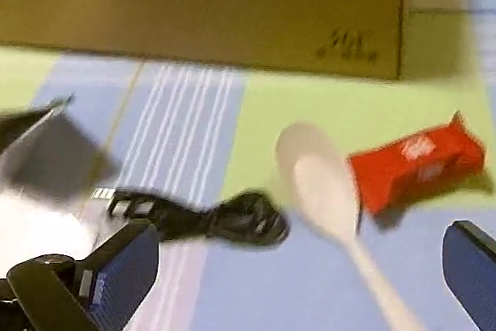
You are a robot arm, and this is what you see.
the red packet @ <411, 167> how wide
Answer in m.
My estimate is 0.030 m.
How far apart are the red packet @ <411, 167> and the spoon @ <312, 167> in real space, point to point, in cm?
About 4.8 cm apart.
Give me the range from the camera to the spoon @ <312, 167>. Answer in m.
Looks like 0.287 m.
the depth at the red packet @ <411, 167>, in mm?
Looks like 270 mm.
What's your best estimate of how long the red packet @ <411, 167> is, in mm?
It comes to about 63 mm.
